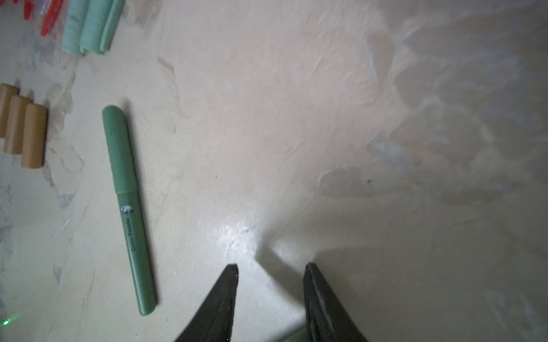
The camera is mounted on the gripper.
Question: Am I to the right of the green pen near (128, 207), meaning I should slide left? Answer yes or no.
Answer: Yes.

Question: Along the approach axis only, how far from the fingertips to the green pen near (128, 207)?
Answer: Around 47 millimeters.

